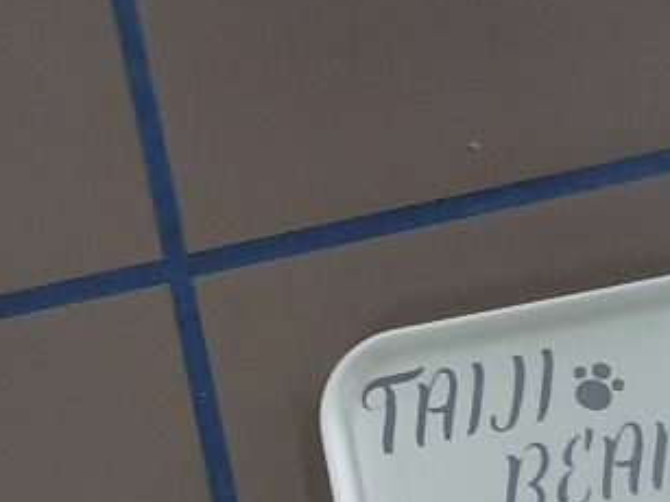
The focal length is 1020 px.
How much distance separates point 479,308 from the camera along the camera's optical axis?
409 millimetres

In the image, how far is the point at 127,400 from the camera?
41.1 cm

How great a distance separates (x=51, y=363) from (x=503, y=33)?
22.8 cm

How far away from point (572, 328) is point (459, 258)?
54mm

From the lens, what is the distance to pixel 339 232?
41.4 cm

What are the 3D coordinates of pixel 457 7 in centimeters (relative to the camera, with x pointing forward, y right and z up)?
(42.1, 5.0, 10.0)

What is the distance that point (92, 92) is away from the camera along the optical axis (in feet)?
1.39

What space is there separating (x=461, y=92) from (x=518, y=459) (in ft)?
0.49

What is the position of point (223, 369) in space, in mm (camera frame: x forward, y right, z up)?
(411, -45, -48)

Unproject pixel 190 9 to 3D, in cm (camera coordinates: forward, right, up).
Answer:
(42.6, -5.9, 9.9)

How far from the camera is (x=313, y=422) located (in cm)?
40.7

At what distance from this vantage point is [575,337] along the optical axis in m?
0.40

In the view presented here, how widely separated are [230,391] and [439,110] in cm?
14.3

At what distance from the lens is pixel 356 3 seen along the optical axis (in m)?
0.42

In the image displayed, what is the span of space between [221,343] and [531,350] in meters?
0.12

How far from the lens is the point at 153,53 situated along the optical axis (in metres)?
0.42

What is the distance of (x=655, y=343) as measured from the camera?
0.40 meters

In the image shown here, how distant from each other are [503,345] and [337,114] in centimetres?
11.6
